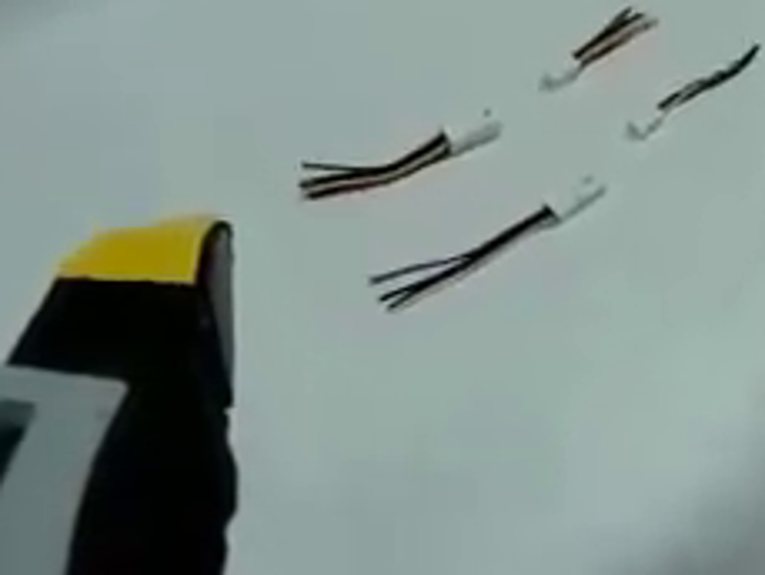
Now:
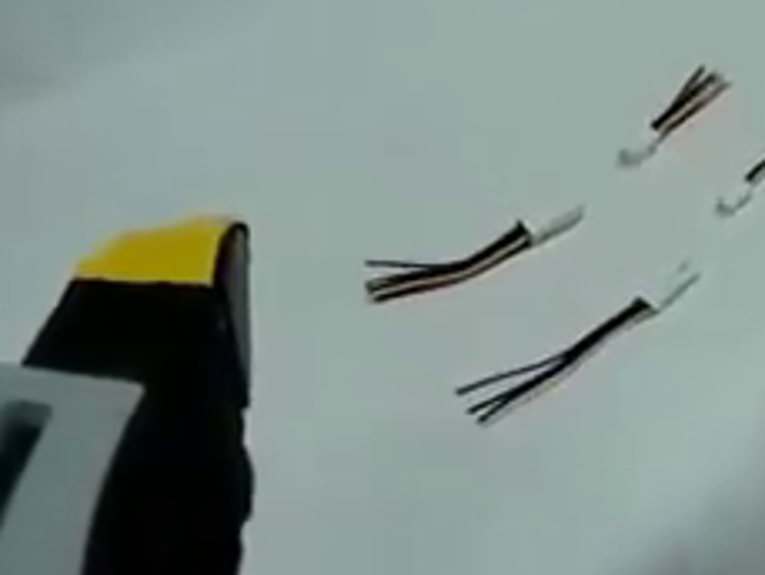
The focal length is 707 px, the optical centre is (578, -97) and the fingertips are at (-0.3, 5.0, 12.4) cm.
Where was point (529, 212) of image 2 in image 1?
[452, 124]
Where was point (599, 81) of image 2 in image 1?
[531, 15]
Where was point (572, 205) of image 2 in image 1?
[492, 121]
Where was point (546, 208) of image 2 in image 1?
[467, 122]
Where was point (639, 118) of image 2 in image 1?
[562, 49]
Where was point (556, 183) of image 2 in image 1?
[480, 98]
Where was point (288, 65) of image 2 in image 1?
out of view
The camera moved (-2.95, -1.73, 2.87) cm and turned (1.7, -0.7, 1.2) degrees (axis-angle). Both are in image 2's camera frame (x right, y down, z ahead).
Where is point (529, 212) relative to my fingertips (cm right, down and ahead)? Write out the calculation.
Same point in image 1: (452, 124)
Lens distortion: noticeable, but triangulation still works here
Corrected for the turn = (452, 124) rotated by (-1.7, 0.7, -1.2) degrees = (465, 149)
Shift in x = 465 - 529 = -64 px
Pixels from centre = 465 - 578 = -113 px
Depth = (focal length * move right - pixels from centre * move ahead) / shift = (707 * (-2.95) - (-113) * 2.87) / (-64) = (-2085.65 - (-324.31)) / (-64) = -1761.34 / (-64) = 27.5 cm
Right of the camera: about -2.0 cm
Down from the camera: about 12.9 cm
Offset = (right, down, depth) - fingertips = (-2.0, 12.9, 27.5) - (-0.3, 5.0, 12.4) = (-1.7, 7.9, 15.1) cm
Would closing now pinch that exact spot? no
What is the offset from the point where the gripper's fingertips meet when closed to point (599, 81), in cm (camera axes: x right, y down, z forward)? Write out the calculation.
Same point in image 1: (531, 15)
Lens distortion: small
Corrected for the turn = (531, 15) rotated by (-1.7, 0.7, -1.2) degrees = (542, 37)
Shift in x = 542 - 599 = -57 px
Pixels from centre = 542 - 578 = -36 px
Depth = (focal length * move right - pixels from centre * move ahead) / shift = (707 * (-2.95) - (-36) * 2.87) / (-57) = (-2085.65 - (-103.32)) / (-57) = -1982.33 / (-57) = 34.8 cm
Right of the camera: about 1.1 cm
Down from the camera: about 9.0 cm
Offset = (right, down, depth) - fingertips = (1.1, 9.0, 34.8) - (-0.3, 5.0, 12.4) = (1.4, 4.0, 22.4) cm
Would closing now pinch that exact spot? no
